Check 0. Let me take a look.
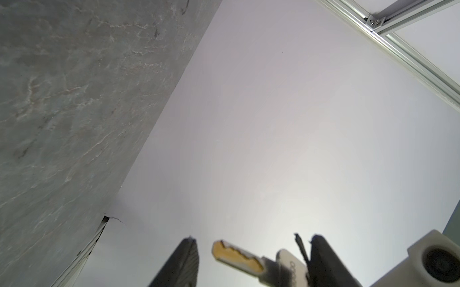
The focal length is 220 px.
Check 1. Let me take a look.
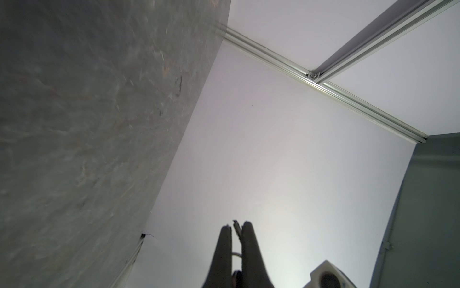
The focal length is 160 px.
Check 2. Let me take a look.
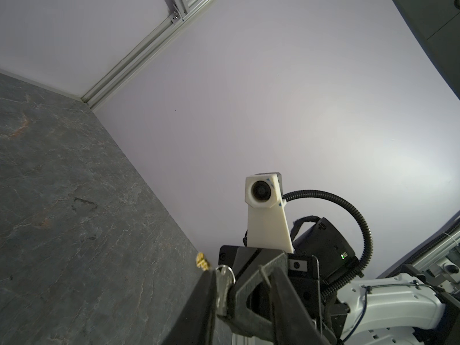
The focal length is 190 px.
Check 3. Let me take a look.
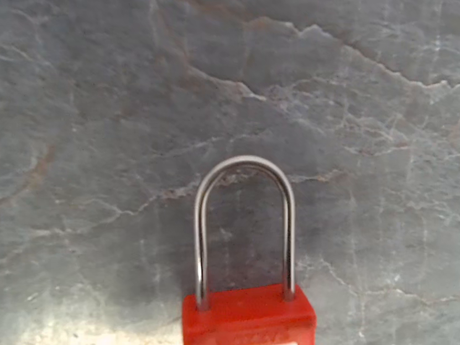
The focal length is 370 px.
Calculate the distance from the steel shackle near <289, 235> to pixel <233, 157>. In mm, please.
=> 31 millimetres.
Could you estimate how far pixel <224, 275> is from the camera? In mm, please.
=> 122 millimetres.
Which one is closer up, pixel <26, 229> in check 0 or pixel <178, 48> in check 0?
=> Pixel <26, 229> in check 0.
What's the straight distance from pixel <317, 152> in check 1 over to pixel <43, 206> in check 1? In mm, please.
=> 721 millimetres.
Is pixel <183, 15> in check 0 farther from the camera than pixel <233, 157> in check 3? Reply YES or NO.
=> YES.
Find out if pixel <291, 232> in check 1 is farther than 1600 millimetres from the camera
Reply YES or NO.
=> NO.
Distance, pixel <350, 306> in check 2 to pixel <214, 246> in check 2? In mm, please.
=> 444 millimetres.
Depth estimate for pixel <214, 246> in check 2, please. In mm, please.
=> 649 millimetres.
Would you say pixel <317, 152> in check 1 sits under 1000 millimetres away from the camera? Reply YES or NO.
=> YES.
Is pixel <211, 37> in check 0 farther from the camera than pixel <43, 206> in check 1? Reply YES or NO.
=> YES.
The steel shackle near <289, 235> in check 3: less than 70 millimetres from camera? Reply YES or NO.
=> NO.
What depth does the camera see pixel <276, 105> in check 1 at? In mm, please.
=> 631 millimetres.
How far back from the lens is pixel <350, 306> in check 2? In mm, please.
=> 266 millimetres.
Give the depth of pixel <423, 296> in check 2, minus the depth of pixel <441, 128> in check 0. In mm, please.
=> -358 millimetres.
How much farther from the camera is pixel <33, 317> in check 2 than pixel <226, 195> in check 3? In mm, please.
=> 97 millimetres.
